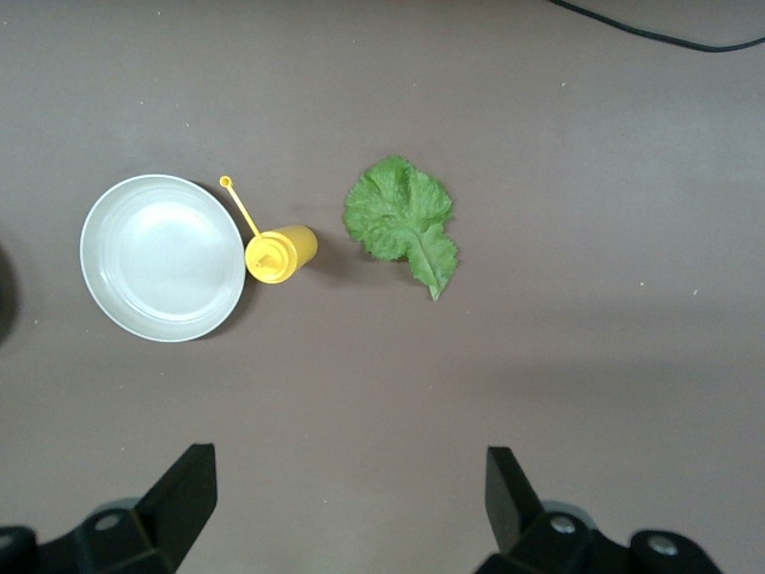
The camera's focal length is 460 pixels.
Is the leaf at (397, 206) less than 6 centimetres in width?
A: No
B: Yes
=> A
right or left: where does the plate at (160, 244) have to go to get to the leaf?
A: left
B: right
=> B
